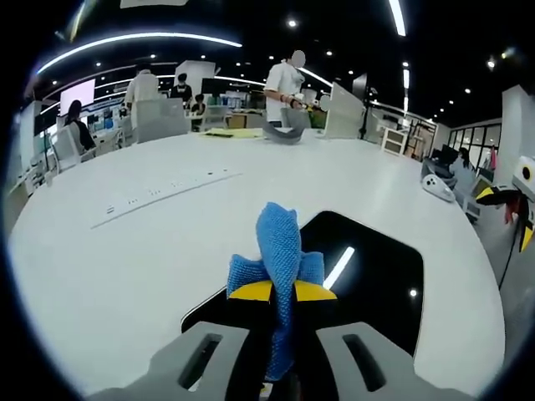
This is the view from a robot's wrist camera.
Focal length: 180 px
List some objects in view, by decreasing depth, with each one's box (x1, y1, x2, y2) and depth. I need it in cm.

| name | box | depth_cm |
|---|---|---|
| black monitor | [201, 79, 234, 95] | 293.1 |
| white office chair | [200, 105, 229, 132] | 250.7 |
| gray curved object | [262, 109, 310, 145] | 134.0 |
| yellow paper | [201, 129, 262, 139] | 76.2 |
| white power strip | [90, 170, 242, 229] | 21.8 |

